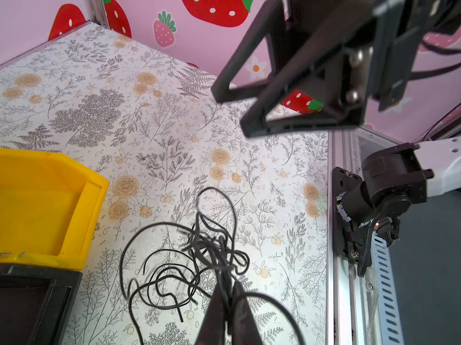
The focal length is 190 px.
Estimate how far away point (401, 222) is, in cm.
42.3
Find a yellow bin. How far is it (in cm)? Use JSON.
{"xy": [33, 197], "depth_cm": 28.2}
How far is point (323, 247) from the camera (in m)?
0.353
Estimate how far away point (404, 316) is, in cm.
32.3
